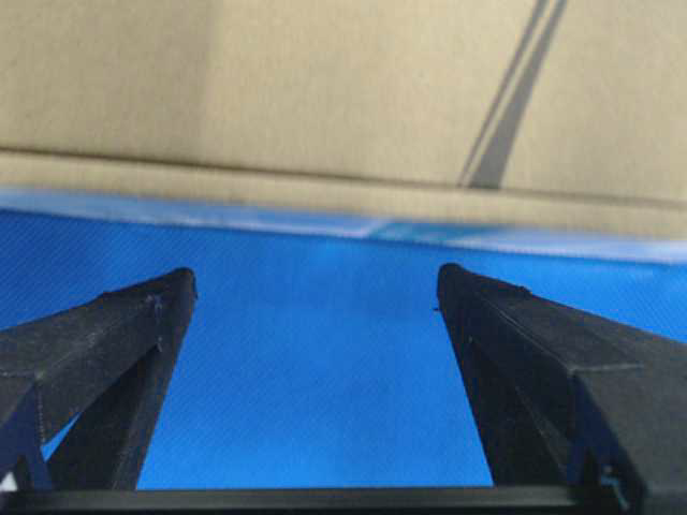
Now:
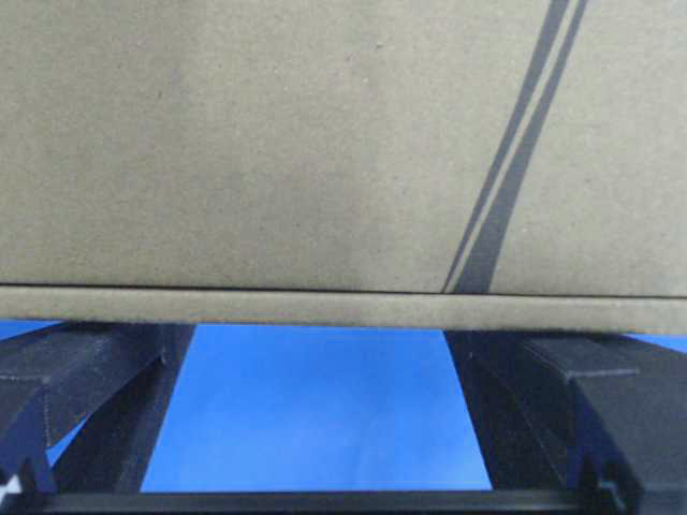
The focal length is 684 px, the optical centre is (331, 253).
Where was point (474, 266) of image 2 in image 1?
moved
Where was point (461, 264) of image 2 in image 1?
moved
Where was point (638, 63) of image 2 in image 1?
out of view
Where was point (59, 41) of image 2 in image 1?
out of view
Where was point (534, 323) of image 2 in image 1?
moved
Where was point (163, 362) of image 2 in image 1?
on the gripper
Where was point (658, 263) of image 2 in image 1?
out of view
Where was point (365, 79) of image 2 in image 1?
out of view
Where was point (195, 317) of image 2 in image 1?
moved
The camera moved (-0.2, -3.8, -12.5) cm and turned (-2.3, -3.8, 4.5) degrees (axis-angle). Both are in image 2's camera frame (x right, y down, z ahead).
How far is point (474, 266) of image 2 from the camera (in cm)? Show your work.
Match in image 1: it moved, so can't triangulate
Depth ≈ 10.0 cm
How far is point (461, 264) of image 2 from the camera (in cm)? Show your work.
Match in image 1: it moved, so can't triangulate
Depth ≈ 9.9 cm
